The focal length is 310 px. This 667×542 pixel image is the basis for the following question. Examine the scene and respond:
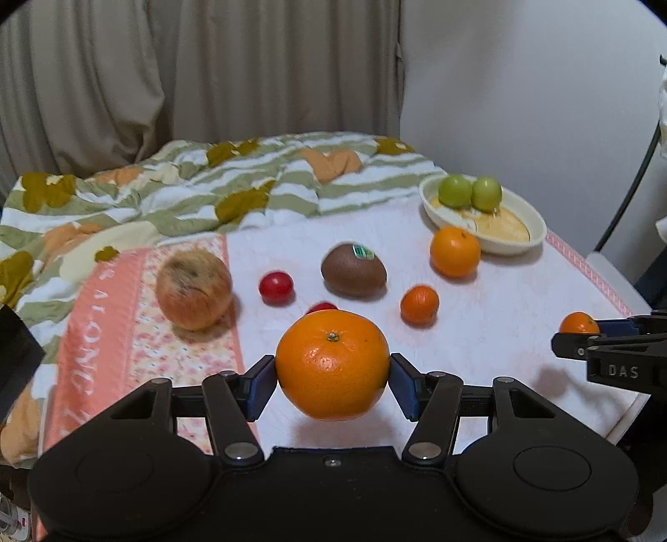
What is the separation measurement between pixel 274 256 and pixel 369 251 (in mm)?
114

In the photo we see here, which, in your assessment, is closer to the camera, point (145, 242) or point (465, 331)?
point (465, 331)

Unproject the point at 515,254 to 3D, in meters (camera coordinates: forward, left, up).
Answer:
(0.355, -0.236, 0.047)

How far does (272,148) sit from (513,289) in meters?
1.037

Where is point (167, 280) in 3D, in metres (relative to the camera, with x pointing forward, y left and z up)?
(0.232, 0.138, 0.009)

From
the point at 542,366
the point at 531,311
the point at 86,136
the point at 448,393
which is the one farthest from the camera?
the point at 86,136

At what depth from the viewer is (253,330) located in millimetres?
275

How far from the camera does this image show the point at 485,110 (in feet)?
2.913

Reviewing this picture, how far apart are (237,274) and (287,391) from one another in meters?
0.219

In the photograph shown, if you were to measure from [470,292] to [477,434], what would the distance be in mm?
164

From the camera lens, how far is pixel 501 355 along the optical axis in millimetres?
259

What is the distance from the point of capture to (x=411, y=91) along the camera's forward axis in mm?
1208

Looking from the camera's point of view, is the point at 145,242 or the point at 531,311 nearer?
the point at 531,311

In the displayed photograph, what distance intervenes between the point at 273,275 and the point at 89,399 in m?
0.217

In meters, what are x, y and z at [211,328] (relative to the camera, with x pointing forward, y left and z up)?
(0.274, 0.114, -0.035)

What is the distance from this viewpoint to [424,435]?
6.9 cm

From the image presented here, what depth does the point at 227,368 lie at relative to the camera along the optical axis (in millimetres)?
244

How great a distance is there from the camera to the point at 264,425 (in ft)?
0.692

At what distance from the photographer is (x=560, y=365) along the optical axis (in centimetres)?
24.6

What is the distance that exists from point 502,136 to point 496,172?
14.0 cm

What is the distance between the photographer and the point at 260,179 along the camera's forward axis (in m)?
0.893

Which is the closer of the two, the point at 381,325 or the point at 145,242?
the point at 381,325

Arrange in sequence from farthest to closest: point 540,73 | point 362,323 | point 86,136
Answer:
1. point 86,136
2. point 540,73
3. point 362,323
